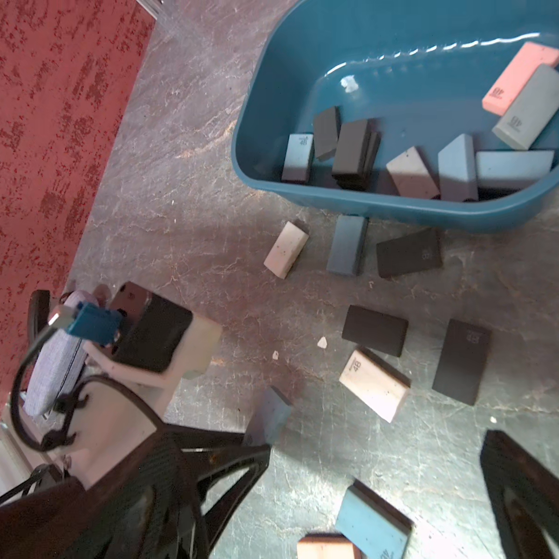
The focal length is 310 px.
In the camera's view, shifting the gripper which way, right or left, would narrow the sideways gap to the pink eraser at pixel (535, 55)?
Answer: right
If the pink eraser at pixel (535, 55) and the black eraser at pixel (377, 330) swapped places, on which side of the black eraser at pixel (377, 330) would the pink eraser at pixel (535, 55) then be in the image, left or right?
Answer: left
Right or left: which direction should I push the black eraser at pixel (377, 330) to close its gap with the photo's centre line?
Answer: left
